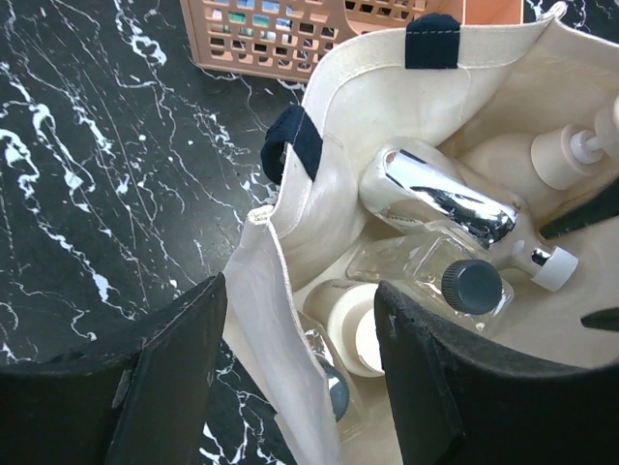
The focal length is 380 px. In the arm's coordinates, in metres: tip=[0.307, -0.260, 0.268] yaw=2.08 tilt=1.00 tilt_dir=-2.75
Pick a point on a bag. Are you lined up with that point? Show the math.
Bag: at (450, 86)
Going straight down, the gripper lands at: (291, 283)
Offset right in the picture ≈ 0.128 m
Offset up in the picture ≈ 0.143 m
Picture right, in the arm's axes = (cos(yaw), sin(yaw)) = (cos(2.08), sin(2.08)) = (-0.487, 0.873)
Picture up, in the arm's axes = (-sin(yaw), cos(yaw)) = (-0.873, -0.487)
Move = offset right * picture right + offset up * picture up = 0.128 * (-0.487, 0.873) + 0.143 * (-0.873, -0.487) = (-0.187, 0.042) m
Target = tip + move = (0.307, -0.260) + (-0.187, 0.042) = (0.120, -0.218) m
Distance to move = sqrt((-0.187)^2 + 0.042^2) = 0.192 m
Lined up (within 0.02 m)? 0.192 >= 0.02, so no
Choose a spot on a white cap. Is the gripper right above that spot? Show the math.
White cap: at (559, 266)
Going straight down, the gripper lands at: (291, 283)
Offset right in the picture ≈ 0.208 m
Offset up in the picture ≈ 0.011 m
Picture right, in the arm's axes = (cos(yaw), sin(yaw)) = (cos(2.08), sin(2.08)) = (-0.487, 0.873)
Picture up, in the arm's axes = (-sin(yaw), cos(yaw)) = (-0.873, -0.487)
Move = offset right * picture right + offset up * picture up = 0.208 * (-0.487, 0.873) + 0.011 * (-0.873, -0.487) = (-0.111, 0.176) m
Target = tip + move = (0.307, -0.260) + (-0.111, 0.176) = (0.196, -0.084) m
Distance to move = sqrt((-0.111)^2 + 0.176^2) = 0.208 m
Lined up (within 0.02 m)? 0.208 >= 0.02, so no
